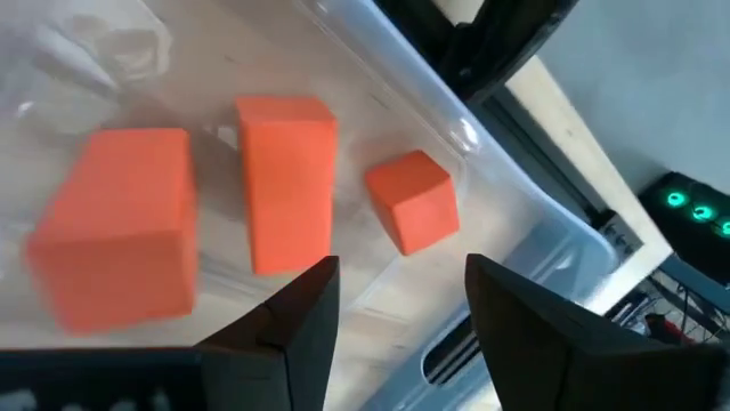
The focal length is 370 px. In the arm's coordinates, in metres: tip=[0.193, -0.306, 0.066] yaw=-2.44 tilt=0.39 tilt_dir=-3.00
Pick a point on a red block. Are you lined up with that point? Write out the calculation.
Red block: pixel (288, 138)
Where the gripper would land: (343, 164)
Gap right in the image ≈ -0.027 m
Gap up in the image ≈ 0.030 m
Image right, in the arm's axes = (cos(yaw), sin(yaw)) = (cos(-2.44), sin(-2.44)) = (-0.764, -0.645)
Image up, in the arm's axes = (-sin(yaw), cos(yaw)) = (0.645, -0.764)
Move = gap right × image right + gap up × image up = -0.027 × (-0.764, -0.645) + 0.030 × (0.645, -0.764) = (0.040, -0.006) m
Target = tip + move = (0.193, -0.306) + (0.040, -0.006) = (0.233, -0.312) m
Length of the move = √(0.040² + (-0.006)²) = 0.040 m
Lined up (within 0.02 m)? 0.040 ≥ 0.02, so no
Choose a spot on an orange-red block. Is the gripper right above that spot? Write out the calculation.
Orange-red block: pixel (112, 252)
Where the gripper would land: (343, 164)
Gap right in the image ≈ -0.072 m
Gap up in the image ≈ 0.020 m (measured in the arm's xy plane; from this camera angle, the point appears below the landing spot)
Image right, in the arm's axes = (cos(yaw), sin(yaw)) = (cos(-2.44), sin(-2.44)) = (-0.764, -0.645)
Image up, in the arm's axes = (-sin(yaw), cos(yaw)) = (0.645, -0.764)
Move = gap right × image right + gap up × image up = -0.072 × (-0.764, -0.645) + 0.020 × (0.645, -0.764) = (0.068, 0.031) m
Target = tip + move = (0.193, -0.306) + (0.068, 0.031) = (0.261, -0.275) m
Length of the move = √(0.068² + 0.031²) = 0.075 m
Lined up (within 0.02 m)? 0.075 ≥ 0.02, so no
